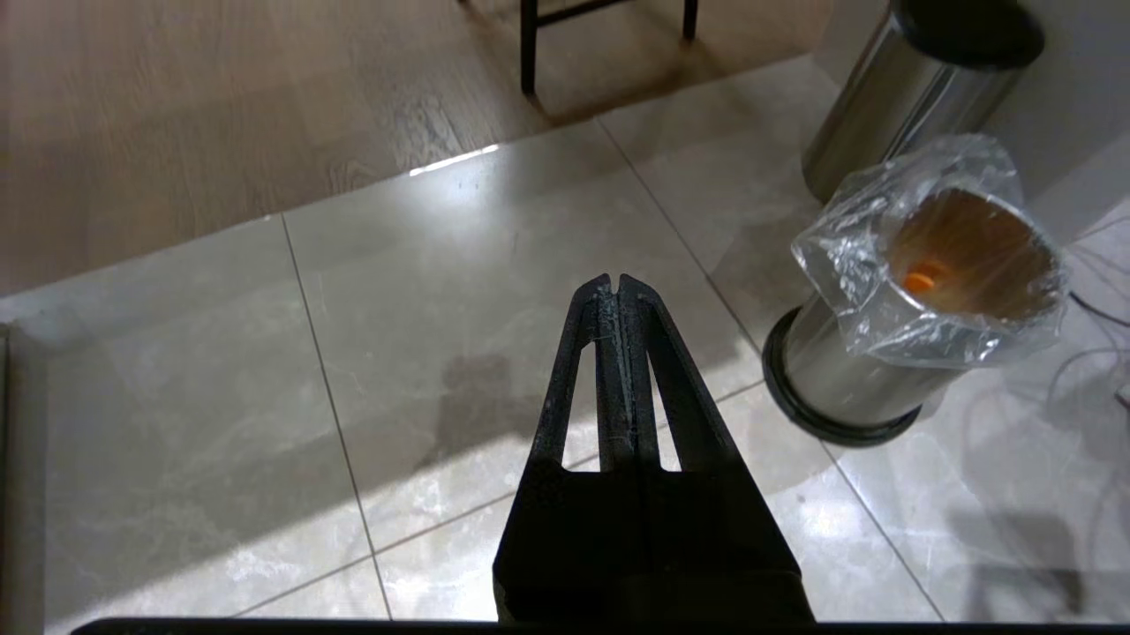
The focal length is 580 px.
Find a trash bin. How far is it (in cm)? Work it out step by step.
Location: (931, 263)
Edges: (764, 370), (1025, 215)
Apparent size = √((1025 - 764)² + (370 - 215)²) = 304 px
True size ≈ 36.7 cm
Depth = focal length × true size / apparent size = 580 × 36.7 / 304 = 70.0 cm
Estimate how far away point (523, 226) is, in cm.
101.5
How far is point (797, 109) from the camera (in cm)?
118.1
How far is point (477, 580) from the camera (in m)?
0.716
